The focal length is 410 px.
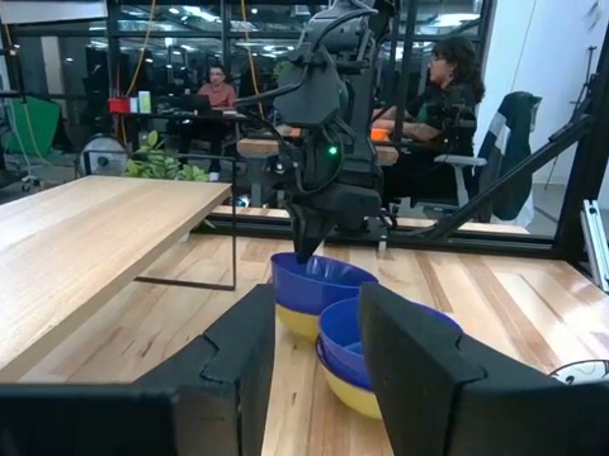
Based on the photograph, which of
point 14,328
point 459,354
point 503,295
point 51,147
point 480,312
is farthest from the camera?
point 51,147

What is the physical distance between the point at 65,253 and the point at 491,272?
603mm

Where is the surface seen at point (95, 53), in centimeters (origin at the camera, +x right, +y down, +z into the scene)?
(-198.4, -165.8, 378.8)

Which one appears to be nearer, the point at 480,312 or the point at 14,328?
the point at 14,328

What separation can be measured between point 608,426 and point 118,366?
0.431 m

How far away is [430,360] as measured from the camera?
68 millimetres

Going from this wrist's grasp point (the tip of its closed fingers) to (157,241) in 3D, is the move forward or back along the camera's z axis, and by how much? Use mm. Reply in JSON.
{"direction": "forward", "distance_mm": 211}

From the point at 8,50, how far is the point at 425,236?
14.551ft

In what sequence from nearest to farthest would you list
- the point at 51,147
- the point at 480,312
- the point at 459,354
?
1. the point at 459,354
2. the point at 480,312
3. the point at 51,147

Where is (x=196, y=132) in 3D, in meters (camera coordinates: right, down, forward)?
(-0.955, -0.840, 3.563)

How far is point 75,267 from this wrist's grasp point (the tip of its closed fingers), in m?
0.222

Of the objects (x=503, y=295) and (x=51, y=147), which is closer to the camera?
(x=503, y=295)

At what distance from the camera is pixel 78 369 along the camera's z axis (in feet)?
1.266

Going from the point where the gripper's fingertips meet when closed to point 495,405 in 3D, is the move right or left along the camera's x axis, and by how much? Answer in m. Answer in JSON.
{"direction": "right", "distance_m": 0.020}

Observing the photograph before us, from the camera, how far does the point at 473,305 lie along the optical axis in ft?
1.827

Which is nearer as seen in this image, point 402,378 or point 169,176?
point 402,378

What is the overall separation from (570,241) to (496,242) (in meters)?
0.112

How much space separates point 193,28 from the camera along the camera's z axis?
3.736 meters

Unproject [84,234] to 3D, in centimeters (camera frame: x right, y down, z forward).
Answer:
(-17.8, 0.6, 32.2)

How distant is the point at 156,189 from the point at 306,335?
0.782 feet

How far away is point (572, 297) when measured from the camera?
0.597 m

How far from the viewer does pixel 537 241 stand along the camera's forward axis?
757 millimetres

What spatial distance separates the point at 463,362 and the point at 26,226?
14.84 inches

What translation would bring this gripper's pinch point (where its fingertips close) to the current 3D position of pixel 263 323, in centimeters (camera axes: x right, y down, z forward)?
(-1.2, -0.1, -3.0)

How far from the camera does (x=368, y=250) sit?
0.734m

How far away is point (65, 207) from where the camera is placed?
1.281 ft

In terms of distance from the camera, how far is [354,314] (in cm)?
40.0
